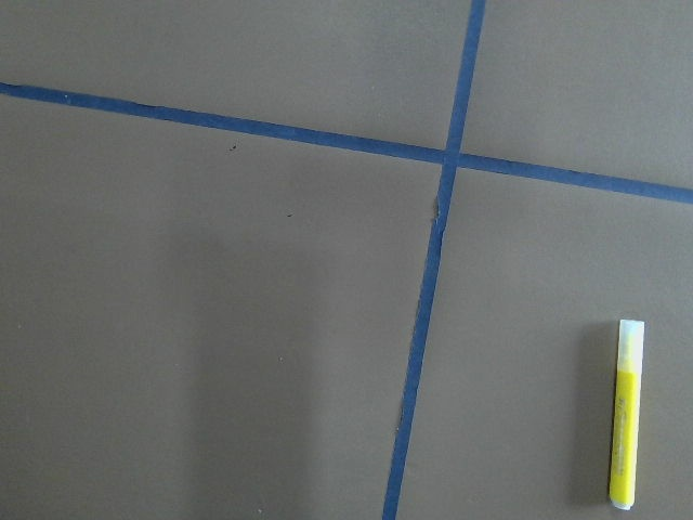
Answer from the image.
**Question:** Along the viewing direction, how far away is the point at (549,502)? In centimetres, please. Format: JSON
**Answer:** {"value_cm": 36.3}

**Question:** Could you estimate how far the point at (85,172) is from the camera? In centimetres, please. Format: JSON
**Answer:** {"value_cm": 37.5}

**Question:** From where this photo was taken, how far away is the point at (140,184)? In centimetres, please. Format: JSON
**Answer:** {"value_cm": 37.4}

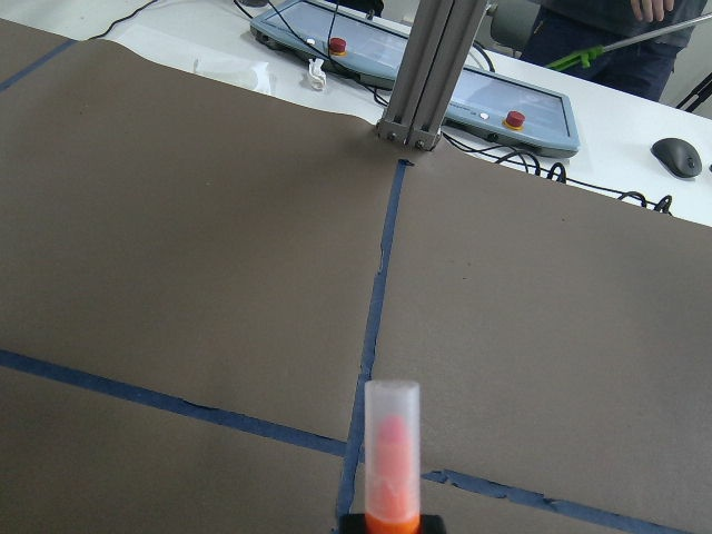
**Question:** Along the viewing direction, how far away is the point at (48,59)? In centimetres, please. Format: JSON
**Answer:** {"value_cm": 55.0}

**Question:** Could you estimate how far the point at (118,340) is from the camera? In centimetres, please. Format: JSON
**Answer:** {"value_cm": 33.7}

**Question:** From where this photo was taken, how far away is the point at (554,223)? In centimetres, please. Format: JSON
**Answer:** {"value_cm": 55.6}

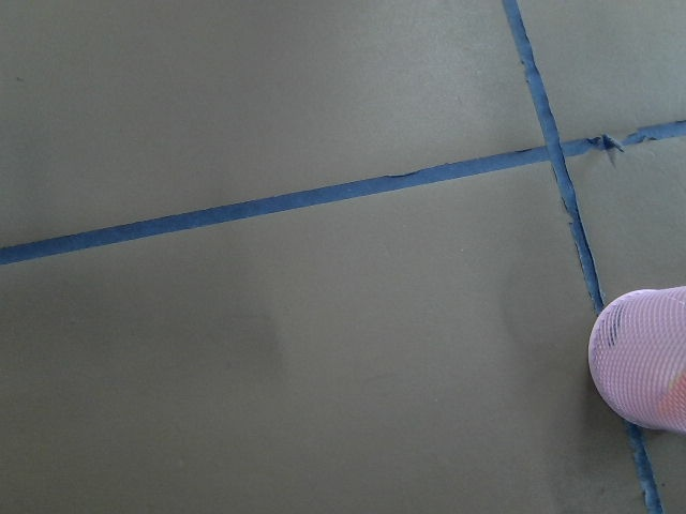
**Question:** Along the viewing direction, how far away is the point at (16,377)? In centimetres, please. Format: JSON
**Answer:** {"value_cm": 28.3}

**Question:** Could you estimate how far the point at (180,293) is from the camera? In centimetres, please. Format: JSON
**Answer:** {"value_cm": 29.5}

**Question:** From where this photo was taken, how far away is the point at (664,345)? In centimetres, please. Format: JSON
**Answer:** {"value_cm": 24.6}

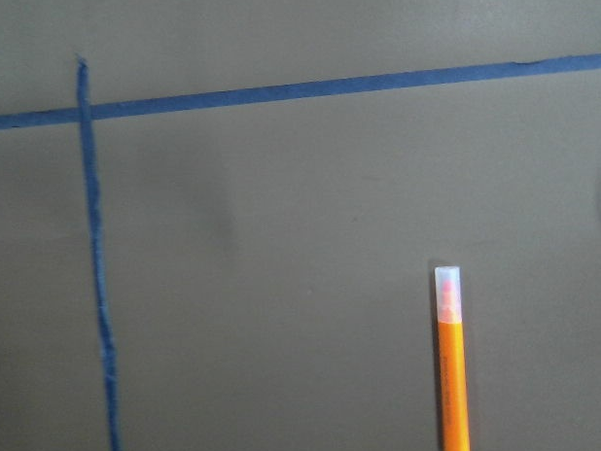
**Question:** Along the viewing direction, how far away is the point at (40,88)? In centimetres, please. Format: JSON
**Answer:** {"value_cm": 30.4}

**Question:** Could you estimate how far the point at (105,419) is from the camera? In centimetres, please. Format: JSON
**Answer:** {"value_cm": 30.9}

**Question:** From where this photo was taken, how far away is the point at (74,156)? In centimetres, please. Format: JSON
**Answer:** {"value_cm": 30.5}

